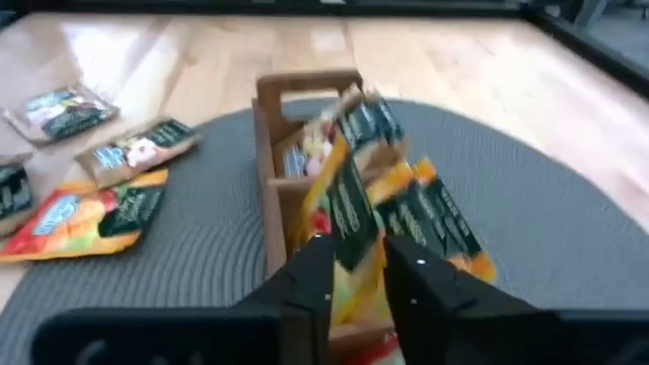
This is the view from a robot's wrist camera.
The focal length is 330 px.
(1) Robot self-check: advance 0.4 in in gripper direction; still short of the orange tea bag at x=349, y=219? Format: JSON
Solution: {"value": true}
